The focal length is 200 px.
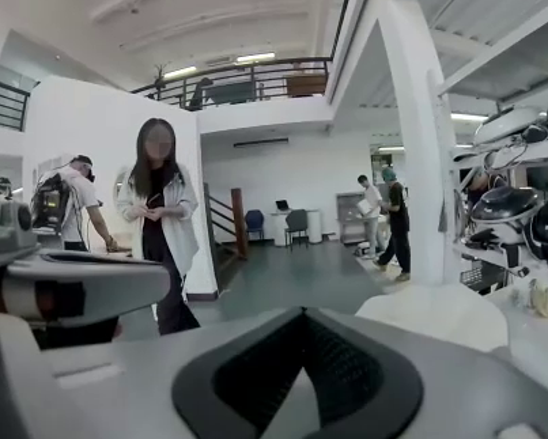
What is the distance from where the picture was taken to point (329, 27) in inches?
118.61

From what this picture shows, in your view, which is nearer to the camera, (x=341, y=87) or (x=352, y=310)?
(x=352, y=310)

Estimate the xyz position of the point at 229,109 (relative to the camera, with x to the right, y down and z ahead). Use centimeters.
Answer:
(-80.2, -185.3, 325.5)

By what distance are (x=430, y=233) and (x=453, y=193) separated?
24.8 cm

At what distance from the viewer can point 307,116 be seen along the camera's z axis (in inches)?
123.29

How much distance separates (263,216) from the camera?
4516 mm

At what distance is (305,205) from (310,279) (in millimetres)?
2220

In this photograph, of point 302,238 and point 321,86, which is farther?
point 302,238

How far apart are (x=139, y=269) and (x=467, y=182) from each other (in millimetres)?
1298

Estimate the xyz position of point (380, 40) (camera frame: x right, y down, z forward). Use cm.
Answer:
(81.2, -147.6, 119.9)

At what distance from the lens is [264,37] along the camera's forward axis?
476.9 centimetres

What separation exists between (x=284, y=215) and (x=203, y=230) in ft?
6.913

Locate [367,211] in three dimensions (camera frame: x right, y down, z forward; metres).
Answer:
(1.666, -0.140, 3.420)

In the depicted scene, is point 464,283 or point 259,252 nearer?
point 464,283

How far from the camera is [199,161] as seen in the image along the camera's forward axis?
2.066 metres

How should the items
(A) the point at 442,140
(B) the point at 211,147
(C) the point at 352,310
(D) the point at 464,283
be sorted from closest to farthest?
(A) the point at 442,140, (D) the point at 464,283, (C) the point at 352,310, (B) the point at 211,147

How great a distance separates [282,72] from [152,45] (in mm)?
4594

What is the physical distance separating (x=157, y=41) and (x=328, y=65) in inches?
201.49

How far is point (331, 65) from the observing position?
3.057 m

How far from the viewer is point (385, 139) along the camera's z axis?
4406 millimetres

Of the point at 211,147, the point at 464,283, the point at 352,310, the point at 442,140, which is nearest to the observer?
the point at 442,140

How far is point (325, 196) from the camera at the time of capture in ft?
14.375

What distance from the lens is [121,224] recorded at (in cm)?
212.6
